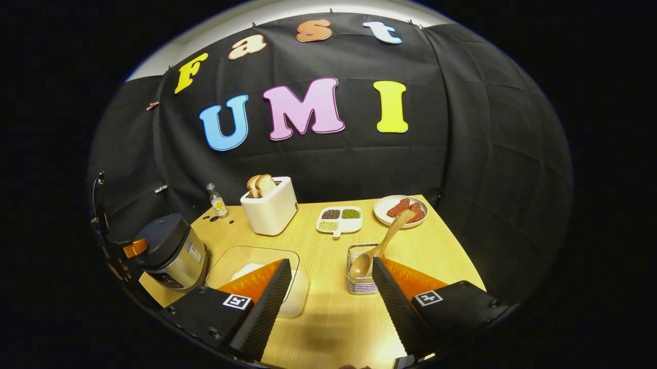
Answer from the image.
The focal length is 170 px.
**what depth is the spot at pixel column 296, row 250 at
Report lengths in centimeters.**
46.1 cm

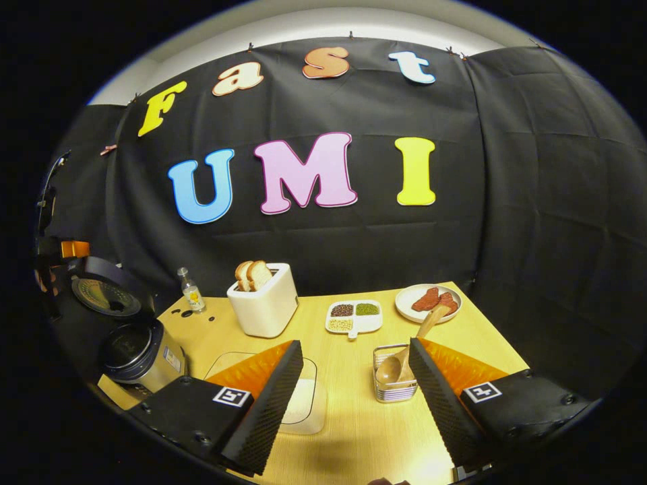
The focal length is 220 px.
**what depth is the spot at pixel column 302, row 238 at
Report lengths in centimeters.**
79.8 cm

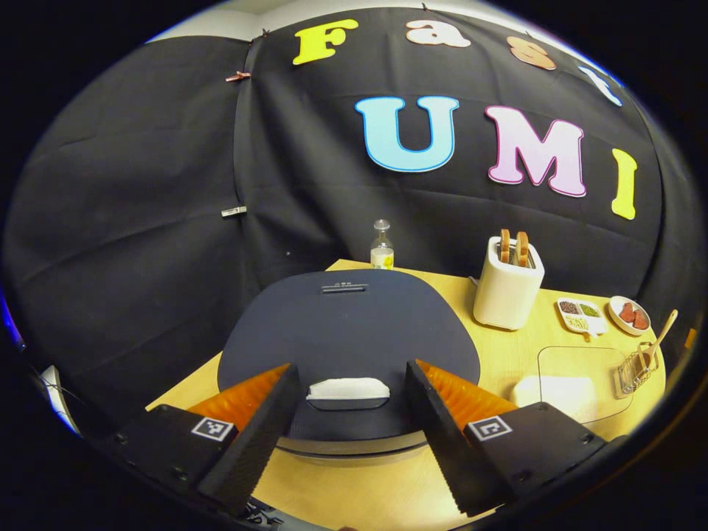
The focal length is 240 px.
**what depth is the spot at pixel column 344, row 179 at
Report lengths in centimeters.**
72.8 cm

